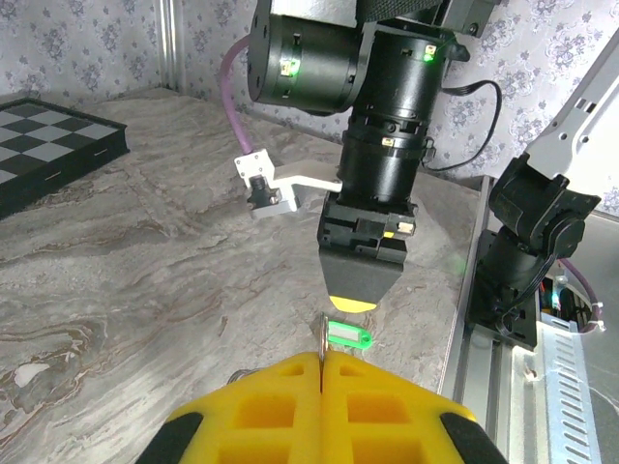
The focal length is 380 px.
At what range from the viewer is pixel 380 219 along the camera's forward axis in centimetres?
24.2

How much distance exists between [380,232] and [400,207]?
0.082ft

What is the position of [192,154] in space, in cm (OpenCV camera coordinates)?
(-19.3, -12.5, 60.4)

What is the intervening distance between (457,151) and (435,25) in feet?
1.823

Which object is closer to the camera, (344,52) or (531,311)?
(344,52)

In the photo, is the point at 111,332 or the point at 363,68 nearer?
the point at 363,68

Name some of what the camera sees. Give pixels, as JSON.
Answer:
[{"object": "thin loose key", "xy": [321, 338]}]

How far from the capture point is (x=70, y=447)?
250 mm

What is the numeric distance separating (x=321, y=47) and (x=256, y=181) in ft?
0.341

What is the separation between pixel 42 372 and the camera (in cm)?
28.7

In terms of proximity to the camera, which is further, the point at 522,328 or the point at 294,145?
the point at 294,145

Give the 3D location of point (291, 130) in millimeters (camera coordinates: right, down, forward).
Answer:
(-44, -198, 738)

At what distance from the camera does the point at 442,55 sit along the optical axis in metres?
0.222

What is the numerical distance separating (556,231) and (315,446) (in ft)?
1.217

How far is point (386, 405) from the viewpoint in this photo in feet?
0.234

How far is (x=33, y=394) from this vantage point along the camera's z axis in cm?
27.3

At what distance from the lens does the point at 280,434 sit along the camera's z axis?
59 mm

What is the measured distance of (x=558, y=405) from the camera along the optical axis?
1.091 ft
